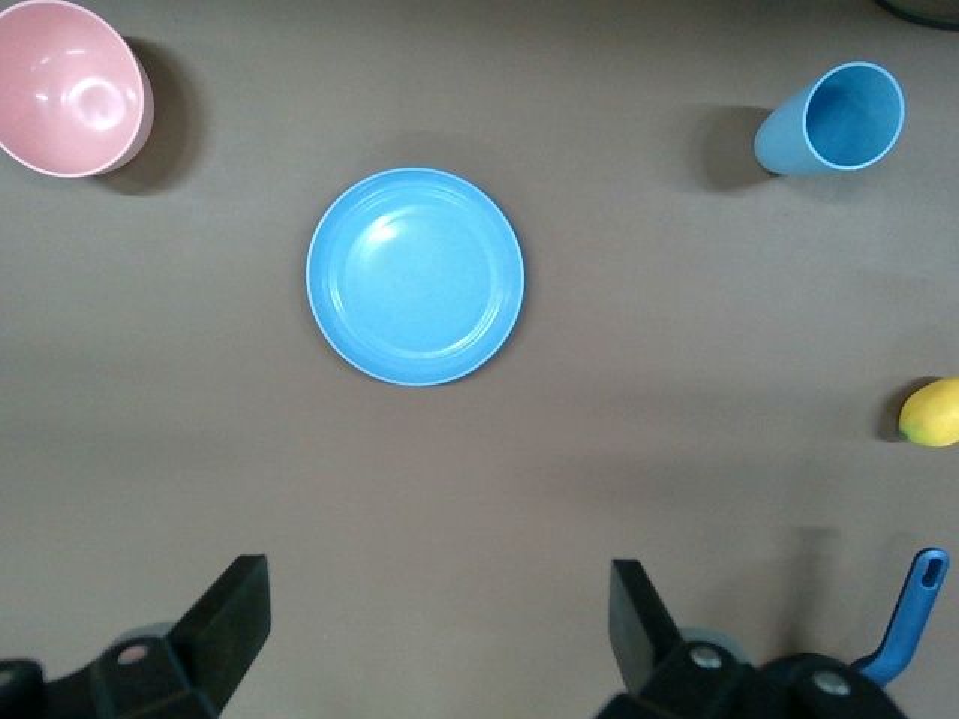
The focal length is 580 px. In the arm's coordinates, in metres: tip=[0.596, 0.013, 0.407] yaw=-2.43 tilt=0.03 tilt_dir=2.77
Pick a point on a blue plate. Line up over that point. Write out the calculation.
Blue plate: pixel (414, 261)
Going straight down, the gripper lands at: (461, 366)
Gap right in the picture ≈ -0.042 m
Gap up in the picture ≈ 0.100 m
Picture right, in the arm's axes = (cos(yaw), sin(yaw)) = (cos(-2.43), sin(-2.43)) = (-0.757, -0.653)
Picture up, in the arm's axes = (-sin(yaw), cos(yaw)) = (0.653, -0.757)
Move = gap right × picture right + gap up × picture up = -0.042 × (-0.757, -0.653) + 0.100 × (0.653, -0.757) = (0.097, -0.048) m
New position = tip + move = (0.596, 0.013) + (0.097, -0.048) = (0.693, -0.035) m
Distance to move = √(0.097² + (-0.048)²) = 0.108 m
Lined up to begin with (within 0.02 m)? 0.108 ≥ 0.02, so no
